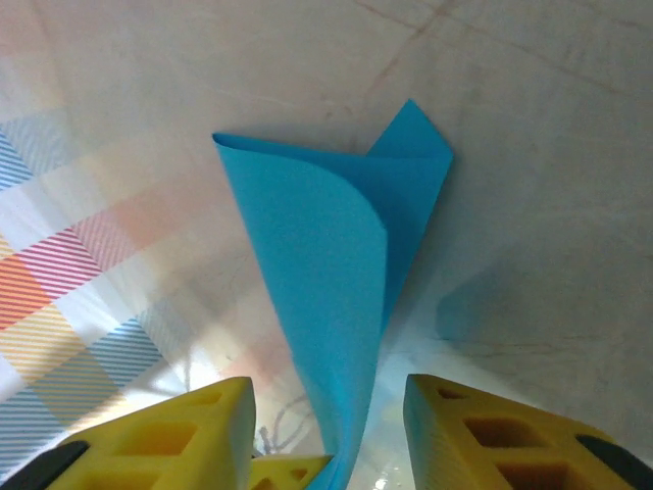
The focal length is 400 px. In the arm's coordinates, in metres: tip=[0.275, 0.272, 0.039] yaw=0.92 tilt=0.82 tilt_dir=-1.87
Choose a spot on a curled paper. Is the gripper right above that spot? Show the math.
Curled paper: at (327, 256)
Where the gripper would land: (395, 333)
Offset right in the image ≈ -0.021 m
Offset up in the image ≈ 0.018 m
Image right, in the arm's axes = (cos(yaw), sin(yaw)) = (cos(0.92), sin(0.92)) = (0.606, 0.796)
Image up, in the arm's axes = (-sin(yaw), cos(yaw)) = (-0.796, 0.606)
Move = offset right · image right + offset up · image up = -0.021 · (0.606, 0.796) + 0.018 · (-0.796, 0.606) = (-0.027, -0.006) m
Target = tip + move = (0.275, 0.272) + (-0.027, -0.006) = (0.248, 0.266) m
Distance to move = √((-0.027)² + (-0.006)²) = 0.028 m
Lined up (within 0.02 m)? 0.028 ≥ 0.02, so no
